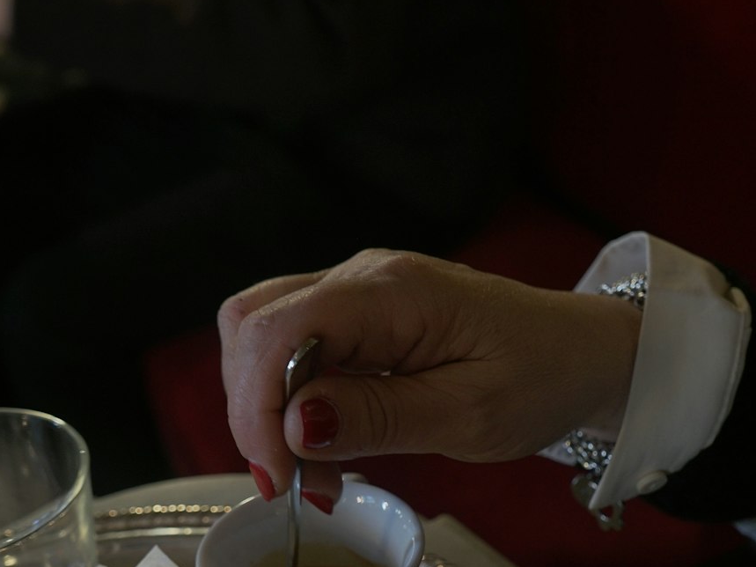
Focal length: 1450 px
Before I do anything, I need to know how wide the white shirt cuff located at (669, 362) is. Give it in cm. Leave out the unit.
7.8
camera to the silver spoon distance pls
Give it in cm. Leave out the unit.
43.3
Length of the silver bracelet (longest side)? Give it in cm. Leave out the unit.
8.2
